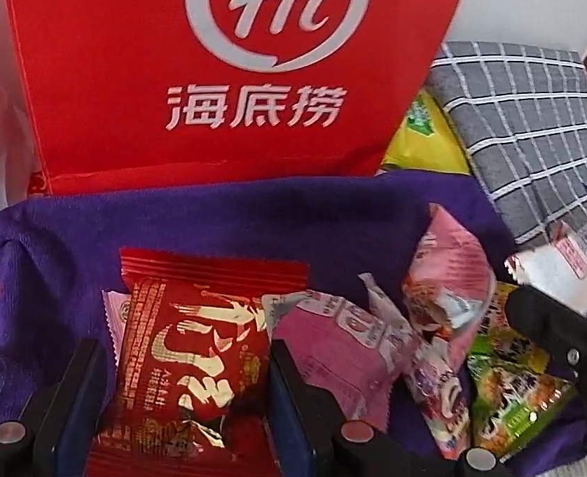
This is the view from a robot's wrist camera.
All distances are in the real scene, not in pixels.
how far is it the spot at column 223, row 359 to the spot at column 246, row 31
Straight-line distance, the spot at column 223, row 359 to the spot at column 246, row 31: 14.0cm.
depth from camera for the spot at column 122, row 85
The spot at column 122, row 85 appears at a camera distance of 17.2cm.
distance from camera to the spot at column 447, row 40?
The camera sees the spot at column 447, row 40 at a depth of 36.2cm.
How far is it from the spot at column 364, row 389 over to the spot at column 122, row 85?
Between the spot at column 364, row 389 and the spot at column 122, row 85, the distance is 16.4cm.
farther from camera: the spot at column 307, row 361 than the spot at column 223, row 359? True or false?
true
